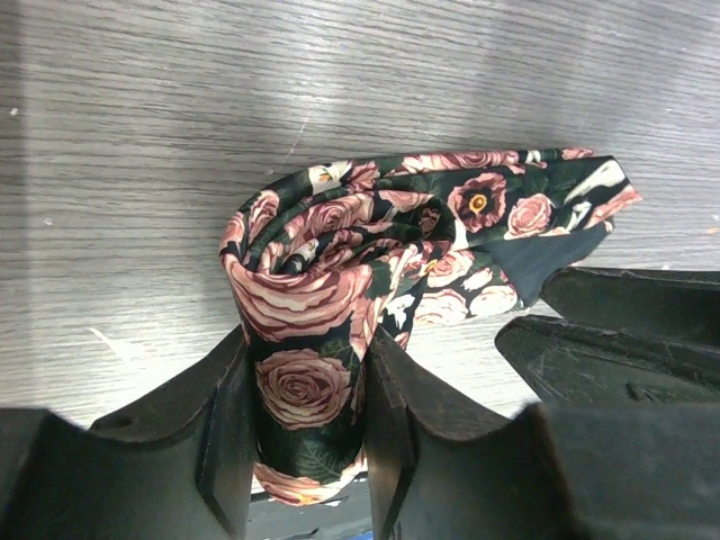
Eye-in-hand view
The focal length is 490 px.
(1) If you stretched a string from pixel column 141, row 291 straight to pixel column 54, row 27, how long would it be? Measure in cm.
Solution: ~7.7 centimeters.
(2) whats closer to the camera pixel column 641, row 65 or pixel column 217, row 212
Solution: Pixel column 217, row 212.
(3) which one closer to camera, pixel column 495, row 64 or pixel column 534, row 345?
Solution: Pixel column 534, row 345.
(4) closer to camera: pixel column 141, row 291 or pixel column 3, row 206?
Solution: Pixel column 3, row 206.
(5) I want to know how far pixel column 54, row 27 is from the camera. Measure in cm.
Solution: ~10.5 centimeters.
